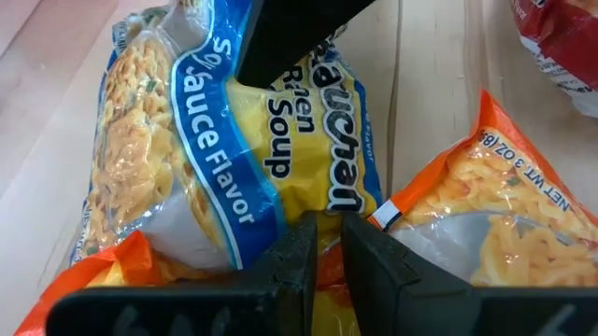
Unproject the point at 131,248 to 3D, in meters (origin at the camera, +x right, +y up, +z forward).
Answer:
(-0.048, -0.022, 0.084)

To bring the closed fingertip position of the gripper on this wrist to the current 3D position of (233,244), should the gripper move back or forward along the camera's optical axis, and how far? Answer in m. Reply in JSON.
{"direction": "back", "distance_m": 0.020}

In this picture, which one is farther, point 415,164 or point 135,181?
point 415,164

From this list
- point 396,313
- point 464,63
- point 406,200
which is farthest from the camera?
point 464,63

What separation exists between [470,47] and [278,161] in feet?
0.42

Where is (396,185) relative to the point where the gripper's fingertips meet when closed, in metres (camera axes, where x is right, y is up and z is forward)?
(0.030, 0.013, 0.017)

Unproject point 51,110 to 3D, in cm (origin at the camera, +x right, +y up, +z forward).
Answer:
(-13.2, 3.2, 15.8)

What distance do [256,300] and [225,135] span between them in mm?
69

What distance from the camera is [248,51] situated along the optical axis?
94 mm

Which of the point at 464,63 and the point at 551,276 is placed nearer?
the point at 551,276

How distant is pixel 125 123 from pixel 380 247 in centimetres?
9.0

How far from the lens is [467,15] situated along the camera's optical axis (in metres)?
0.17

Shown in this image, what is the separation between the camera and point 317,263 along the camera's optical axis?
0.10m

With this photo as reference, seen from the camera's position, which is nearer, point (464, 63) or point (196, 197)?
point (196, 197)

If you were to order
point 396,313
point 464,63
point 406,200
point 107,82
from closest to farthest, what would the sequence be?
point 396,313 < point 406,200 < point 107,82 < point 464,63

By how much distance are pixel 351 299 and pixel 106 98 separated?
0.367 ft

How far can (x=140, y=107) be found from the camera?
0.332 feet

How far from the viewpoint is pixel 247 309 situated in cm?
3.6

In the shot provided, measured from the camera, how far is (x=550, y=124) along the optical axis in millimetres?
133

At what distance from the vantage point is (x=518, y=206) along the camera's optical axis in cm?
7.9

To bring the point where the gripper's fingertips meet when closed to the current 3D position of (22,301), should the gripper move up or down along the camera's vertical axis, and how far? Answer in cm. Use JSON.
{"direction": "down", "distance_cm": 3.2}

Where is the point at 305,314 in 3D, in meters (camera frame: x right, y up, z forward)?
(0.001, -0.031, 0.066)

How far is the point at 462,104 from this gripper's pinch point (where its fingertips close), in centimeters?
8.8

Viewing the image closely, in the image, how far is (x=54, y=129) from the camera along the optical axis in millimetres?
153

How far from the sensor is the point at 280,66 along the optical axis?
0.10 meters

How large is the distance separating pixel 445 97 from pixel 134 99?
132 mm

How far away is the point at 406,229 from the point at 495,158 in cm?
3.2
